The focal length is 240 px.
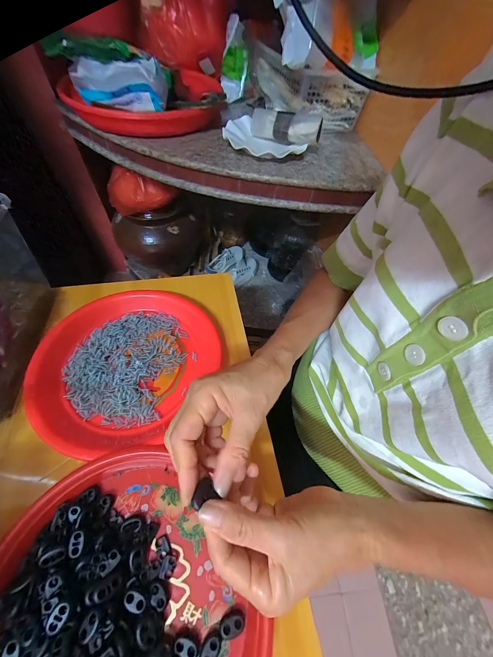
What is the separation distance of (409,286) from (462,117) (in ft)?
0.417

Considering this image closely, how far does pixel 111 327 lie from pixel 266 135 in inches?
20.40

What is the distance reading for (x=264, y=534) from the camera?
0.166m

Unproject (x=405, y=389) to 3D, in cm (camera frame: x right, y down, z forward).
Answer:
(14.2, 5.4, 21.8)

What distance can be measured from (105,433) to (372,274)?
33.9cm

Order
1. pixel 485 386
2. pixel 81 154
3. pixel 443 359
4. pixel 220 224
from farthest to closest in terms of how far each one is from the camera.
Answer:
pixel 220 224 > pixel 81 154 > pixel 443 359 > pixel 485 386

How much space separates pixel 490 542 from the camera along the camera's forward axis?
0.208 meters

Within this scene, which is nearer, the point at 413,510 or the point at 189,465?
the point at 189,465

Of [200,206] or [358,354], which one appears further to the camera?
[200,206]

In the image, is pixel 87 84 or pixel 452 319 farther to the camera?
pixel 87 84

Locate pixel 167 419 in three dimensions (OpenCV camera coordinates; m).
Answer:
(-0.097, 0.112, 0.301)

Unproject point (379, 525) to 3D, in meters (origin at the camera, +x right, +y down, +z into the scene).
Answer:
(0.101, 0.150, 0.186)

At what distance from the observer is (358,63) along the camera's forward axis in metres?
0.561

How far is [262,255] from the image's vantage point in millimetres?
1131

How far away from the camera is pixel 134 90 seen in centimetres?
46.0

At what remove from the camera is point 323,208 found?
52.7 centimetres

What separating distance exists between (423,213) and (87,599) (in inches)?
16.74

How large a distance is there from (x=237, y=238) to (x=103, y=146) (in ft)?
1.900

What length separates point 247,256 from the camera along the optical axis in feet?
3.564

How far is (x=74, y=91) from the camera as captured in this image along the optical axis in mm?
464

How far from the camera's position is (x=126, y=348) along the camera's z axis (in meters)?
0.345

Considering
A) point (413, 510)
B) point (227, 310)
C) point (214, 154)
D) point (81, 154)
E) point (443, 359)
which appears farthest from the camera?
point (81, 154)

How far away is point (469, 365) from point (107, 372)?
37.0cm
